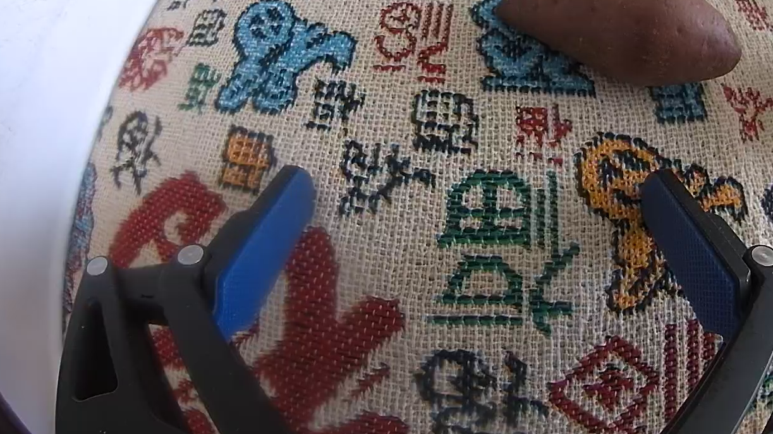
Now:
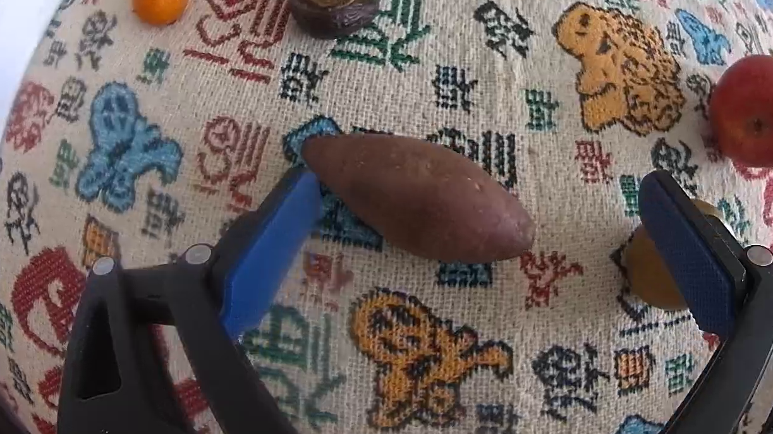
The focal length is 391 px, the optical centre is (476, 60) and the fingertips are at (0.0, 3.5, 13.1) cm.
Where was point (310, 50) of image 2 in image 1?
out of view
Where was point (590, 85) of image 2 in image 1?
out of view
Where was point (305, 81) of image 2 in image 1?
out of view
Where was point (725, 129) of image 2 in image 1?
out of view
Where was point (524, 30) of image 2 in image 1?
out of view
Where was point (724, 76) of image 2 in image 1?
out of view
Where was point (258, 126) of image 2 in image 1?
[440, 4]
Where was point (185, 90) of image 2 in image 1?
out of view
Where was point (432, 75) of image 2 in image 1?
out of view
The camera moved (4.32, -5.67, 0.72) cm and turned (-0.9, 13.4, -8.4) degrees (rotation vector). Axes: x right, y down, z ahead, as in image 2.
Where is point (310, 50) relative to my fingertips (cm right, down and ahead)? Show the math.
In image 1: out of view, so can't triangulate
Depth ≈ 16.8 cm
Right of the camera ≈ -7.6 cm
Down from the camera ≈ -0.5 cm
From the fingertips = (right, down, depth) − fingertips = (-7.6, -0.5, 16.8) − (0.0, 3.5, 13.1) = (-7.6, -4.0, 3.7) cm
Would closing now pinch that exact spot? no
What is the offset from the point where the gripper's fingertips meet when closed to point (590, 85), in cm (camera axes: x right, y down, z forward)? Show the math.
In image 1: out of view, so can't triangulate
Depth ≈ 20.2 cm
Right of the camera ≈ 6.1 cm
Down from the camera ≈ 1.3 cm
From the fingertips = (right, down, depth) − fingertips = (6.1, 1.3, 20.2) − (0.0, 3.5, 13.1) = (6.1, -2.2, 7.1) cm
Would closing now pinch that exact spot? no
